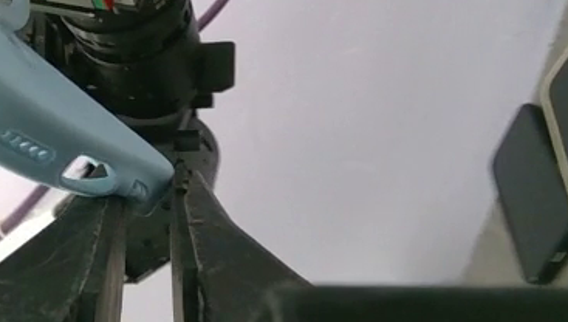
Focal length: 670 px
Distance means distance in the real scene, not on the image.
The spot at pixel [293, 163] to the spot at pixel [42, 251], how far?
630 mm
Is the spot at pixel [293, 163] farther from the camera than the spot at pixel [79, 25], or is it the other way around?
the spot at pixel [293, 163]
Between the spot at pixel [525, 205] and the spot at pixel [407, 189], how far is it?
188 mm
